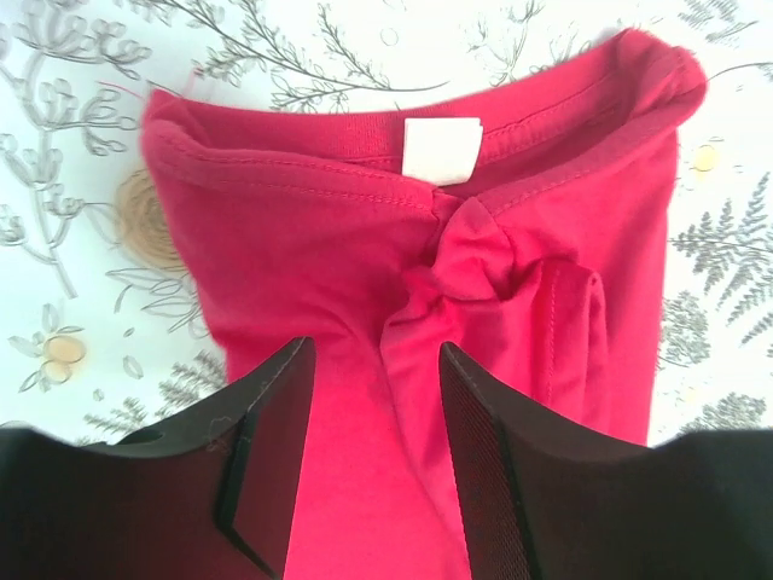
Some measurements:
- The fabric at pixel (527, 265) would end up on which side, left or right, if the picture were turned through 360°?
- right
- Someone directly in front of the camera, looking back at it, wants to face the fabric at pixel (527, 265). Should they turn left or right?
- left
